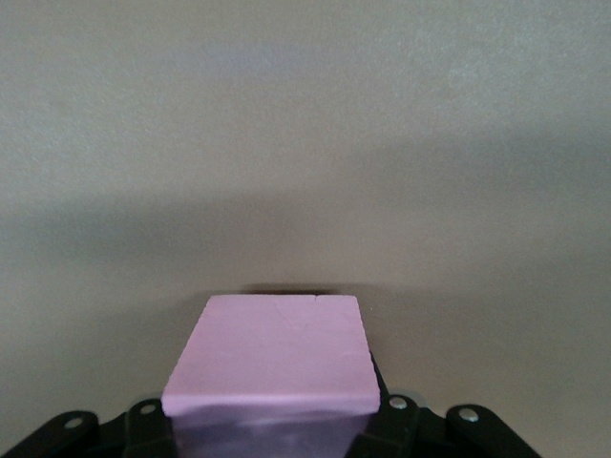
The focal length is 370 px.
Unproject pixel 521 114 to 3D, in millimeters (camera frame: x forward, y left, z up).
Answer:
(159, -93, 51)

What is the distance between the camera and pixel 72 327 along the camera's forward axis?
0.185m

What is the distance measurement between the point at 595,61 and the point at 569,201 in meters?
0.059

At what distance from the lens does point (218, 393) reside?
0.334 feet

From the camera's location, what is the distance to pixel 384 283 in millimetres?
177

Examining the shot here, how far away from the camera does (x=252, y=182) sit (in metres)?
0.167

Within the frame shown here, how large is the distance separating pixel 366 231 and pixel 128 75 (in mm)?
125

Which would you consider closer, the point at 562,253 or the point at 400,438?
the point at 400,438

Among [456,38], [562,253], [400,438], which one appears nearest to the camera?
[400,438]

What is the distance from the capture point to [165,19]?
0.500 ft

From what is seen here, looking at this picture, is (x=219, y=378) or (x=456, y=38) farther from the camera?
(x=456, y=38)

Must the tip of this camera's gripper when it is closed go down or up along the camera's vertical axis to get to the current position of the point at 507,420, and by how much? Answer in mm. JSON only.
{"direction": "down", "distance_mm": 41}

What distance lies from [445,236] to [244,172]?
0.097 metres

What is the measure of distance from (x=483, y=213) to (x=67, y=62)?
0.195 meters

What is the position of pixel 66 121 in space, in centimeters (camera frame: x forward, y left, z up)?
(16.2, 10.7, 4.8)

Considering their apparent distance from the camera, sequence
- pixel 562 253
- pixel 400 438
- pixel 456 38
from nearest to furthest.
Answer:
pixel 400 438, pixel 456 38, pixel 562 253

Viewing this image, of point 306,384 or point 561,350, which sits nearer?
point 306,384

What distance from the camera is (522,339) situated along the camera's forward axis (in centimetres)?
18.3

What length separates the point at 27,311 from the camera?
183mm

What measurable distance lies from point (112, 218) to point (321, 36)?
4.90 inches

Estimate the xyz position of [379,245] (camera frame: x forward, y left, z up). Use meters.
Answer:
(0.173, -0.034, -0.007)

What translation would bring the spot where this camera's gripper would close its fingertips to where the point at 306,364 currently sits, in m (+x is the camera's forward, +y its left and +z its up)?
(-0.050, -0.011, 0.018)

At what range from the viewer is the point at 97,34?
0.505 feet

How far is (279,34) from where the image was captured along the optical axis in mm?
153

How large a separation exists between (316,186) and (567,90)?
11.5 centimetres

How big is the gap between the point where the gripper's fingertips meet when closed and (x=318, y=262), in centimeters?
4.9

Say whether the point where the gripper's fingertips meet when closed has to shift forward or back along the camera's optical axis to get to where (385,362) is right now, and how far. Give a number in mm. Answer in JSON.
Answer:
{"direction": "forward", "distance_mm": 23}
